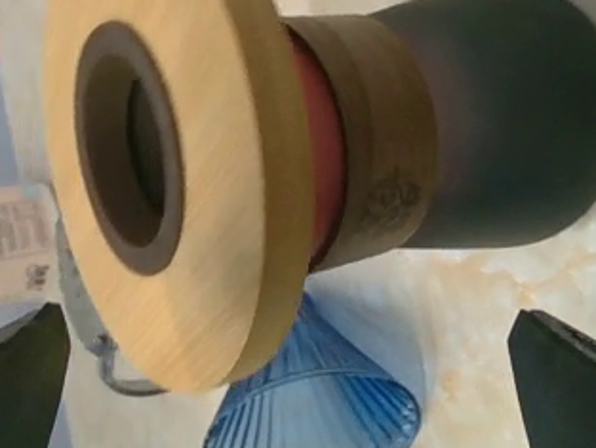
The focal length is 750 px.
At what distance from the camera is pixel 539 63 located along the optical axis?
0.213m

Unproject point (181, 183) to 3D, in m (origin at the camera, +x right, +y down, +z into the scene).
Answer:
(-0.024, -0.008, 0.158)

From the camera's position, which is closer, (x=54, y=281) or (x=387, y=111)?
(x=387, y=111)

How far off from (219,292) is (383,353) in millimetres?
201

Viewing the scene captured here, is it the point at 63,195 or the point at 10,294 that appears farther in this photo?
the point at 10,294

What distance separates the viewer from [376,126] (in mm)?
181

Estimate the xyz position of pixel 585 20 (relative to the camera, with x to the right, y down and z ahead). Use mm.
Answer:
(89, -63, 229)

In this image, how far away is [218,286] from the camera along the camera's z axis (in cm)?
15.6

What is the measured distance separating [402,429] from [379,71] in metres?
0.197

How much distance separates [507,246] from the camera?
0.832 ft

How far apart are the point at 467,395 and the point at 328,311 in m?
0.092

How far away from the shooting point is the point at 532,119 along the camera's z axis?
21.1 cm

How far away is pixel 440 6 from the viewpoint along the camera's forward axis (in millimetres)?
219

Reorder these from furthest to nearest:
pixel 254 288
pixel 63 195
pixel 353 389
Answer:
pixel 353 389 → pixel 63 195 → pixel 254 288

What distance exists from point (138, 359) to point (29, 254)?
1.616 ft

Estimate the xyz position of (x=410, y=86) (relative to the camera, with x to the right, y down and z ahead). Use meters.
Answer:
(0.029, -0.035, 0.189)

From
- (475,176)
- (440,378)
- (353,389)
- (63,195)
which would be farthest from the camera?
(353,389)

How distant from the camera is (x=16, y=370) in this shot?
121mm

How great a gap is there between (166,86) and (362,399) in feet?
0.708

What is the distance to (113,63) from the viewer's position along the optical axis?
177mm

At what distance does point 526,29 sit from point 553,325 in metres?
0.115

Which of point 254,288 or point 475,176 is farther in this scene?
point 475,176

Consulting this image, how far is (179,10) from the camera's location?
0.147m
